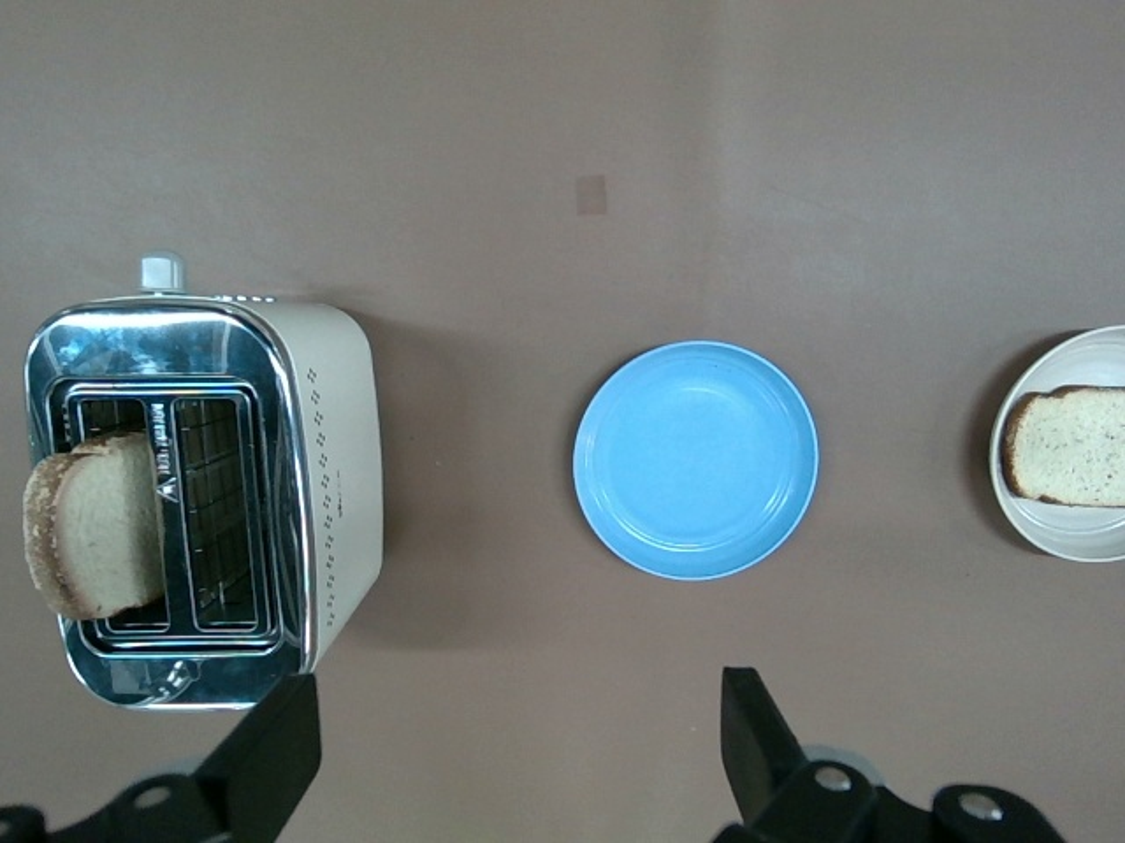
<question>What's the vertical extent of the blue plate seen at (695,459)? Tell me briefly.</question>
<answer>It's 0.8 inches tall.</answer>
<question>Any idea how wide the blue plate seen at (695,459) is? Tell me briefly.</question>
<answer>7.8 inches, roughly.</answer>
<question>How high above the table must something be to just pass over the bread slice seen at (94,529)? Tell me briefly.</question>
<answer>Its top is 8.9 inches up.</answer>
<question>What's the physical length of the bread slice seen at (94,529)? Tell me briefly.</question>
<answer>Somewhere around 3.8 inches.</answer>
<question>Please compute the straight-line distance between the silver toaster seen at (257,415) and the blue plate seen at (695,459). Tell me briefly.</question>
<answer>That's roughly 13.2 inches.</answer>
